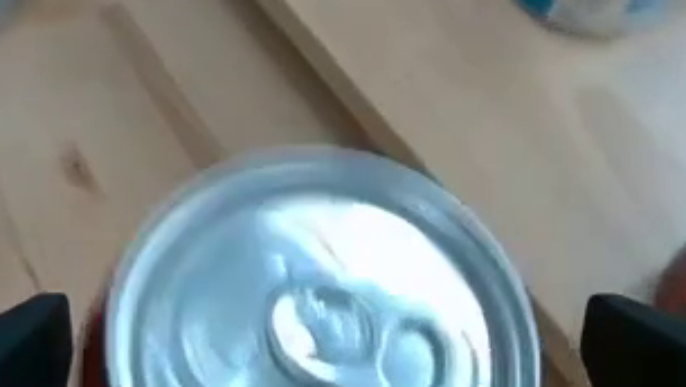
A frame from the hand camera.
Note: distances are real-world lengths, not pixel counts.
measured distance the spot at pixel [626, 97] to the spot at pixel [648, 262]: 5.8 centimeters
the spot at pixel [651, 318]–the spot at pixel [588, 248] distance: 10.5 centimeters
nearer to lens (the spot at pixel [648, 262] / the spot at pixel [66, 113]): the spot at pixel [648, 262]
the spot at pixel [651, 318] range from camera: 9.8 centimeters
